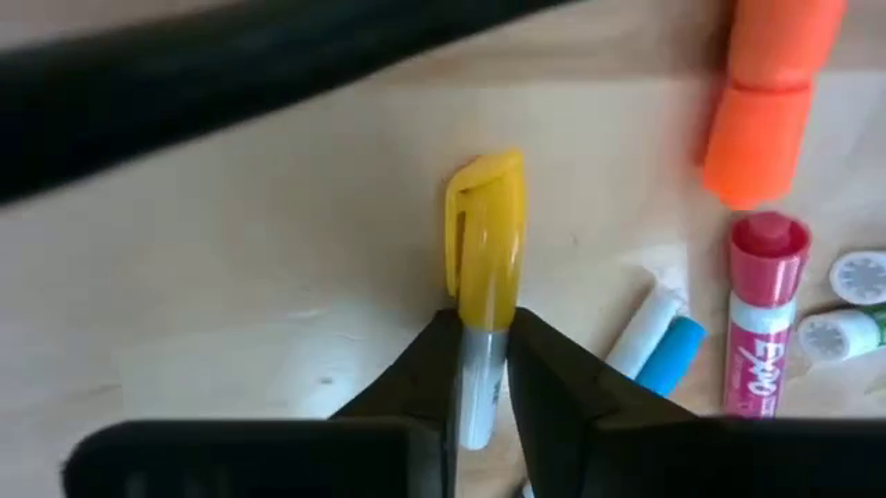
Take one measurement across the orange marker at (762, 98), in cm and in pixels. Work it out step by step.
Real size ≈ 1.7 cm
Edges: (726, 91), (808, 109)
Apparent size = sqrt((808 - 726)^2 + (109 - 91)^2) = 84 px
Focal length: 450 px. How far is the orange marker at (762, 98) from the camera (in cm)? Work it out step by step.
Distance = focal length * real size / apparent size = 450 * 1.7 / 84 = 9.1 cm
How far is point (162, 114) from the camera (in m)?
0.061
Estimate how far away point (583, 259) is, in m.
0.111
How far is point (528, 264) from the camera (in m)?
0.106
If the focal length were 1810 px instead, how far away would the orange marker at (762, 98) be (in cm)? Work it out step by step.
Distance = focal length * real size / apparent size = 1810 * 1.7 / 84 = 36.6 cm
